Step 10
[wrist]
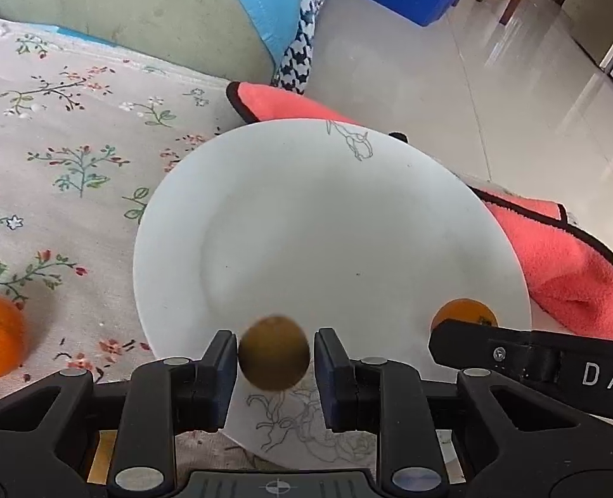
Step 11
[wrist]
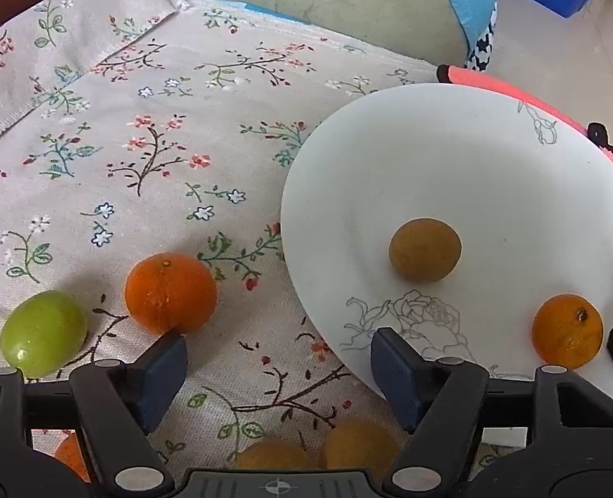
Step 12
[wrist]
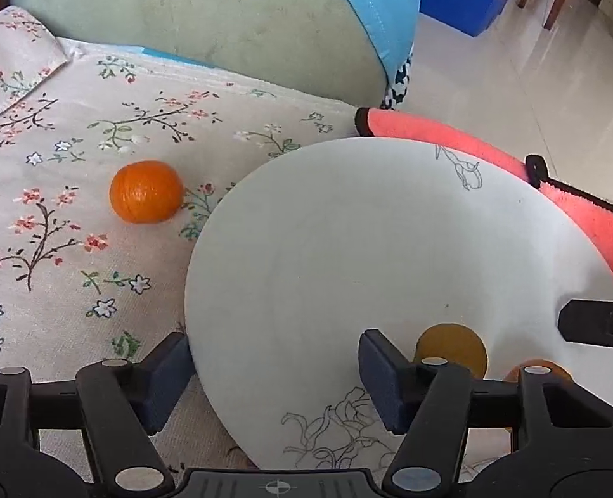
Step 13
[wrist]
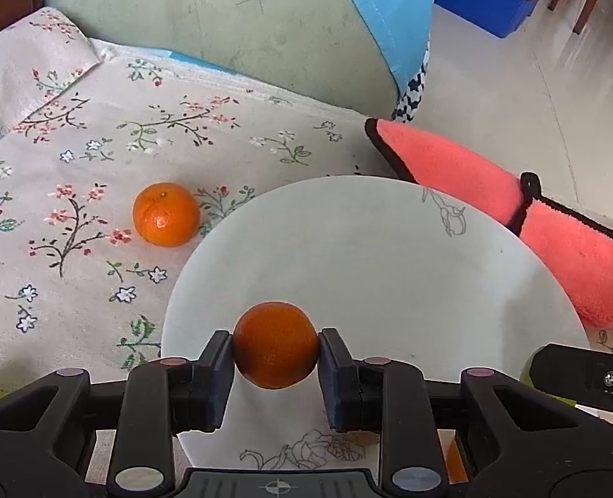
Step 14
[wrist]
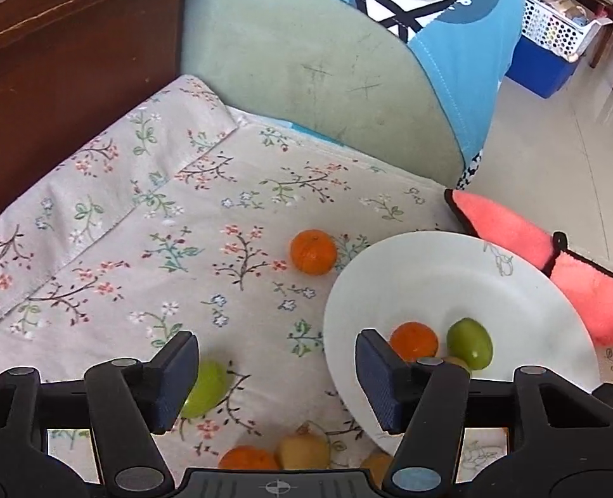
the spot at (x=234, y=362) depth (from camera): 27 cm
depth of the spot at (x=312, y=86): 44 cm
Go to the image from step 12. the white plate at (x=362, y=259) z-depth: 19 cm
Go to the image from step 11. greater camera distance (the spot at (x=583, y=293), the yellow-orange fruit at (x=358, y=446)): the spot at (x=583, y=293)
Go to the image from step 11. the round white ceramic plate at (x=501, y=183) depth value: 23 cm
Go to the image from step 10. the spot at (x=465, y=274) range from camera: 25 cm
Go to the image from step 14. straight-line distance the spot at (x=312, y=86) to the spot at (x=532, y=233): 25 cm
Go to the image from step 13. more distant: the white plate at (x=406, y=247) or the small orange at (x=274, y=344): the white plate
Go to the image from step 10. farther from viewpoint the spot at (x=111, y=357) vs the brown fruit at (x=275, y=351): the spot at (x=111, y=357)
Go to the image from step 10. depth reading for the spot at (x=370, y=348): 21 cm
